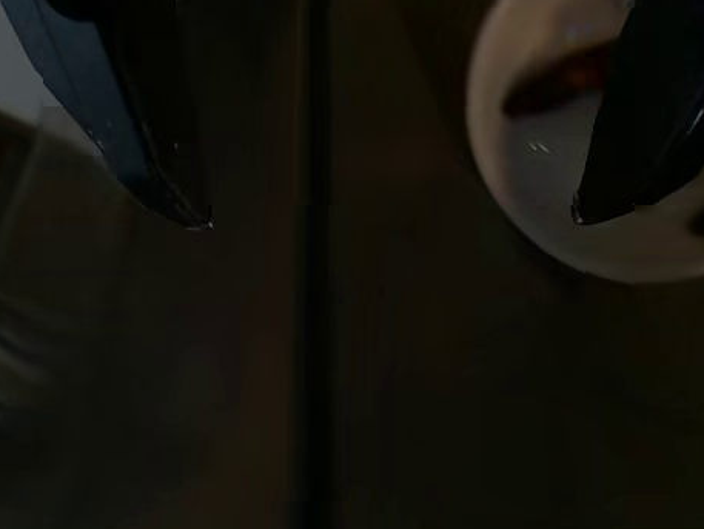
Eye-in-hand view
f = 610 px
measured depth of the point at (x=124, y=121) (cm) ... 7.5
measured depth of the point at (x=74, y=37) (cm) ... 6.7
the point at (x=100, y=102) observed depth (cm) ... 7.3
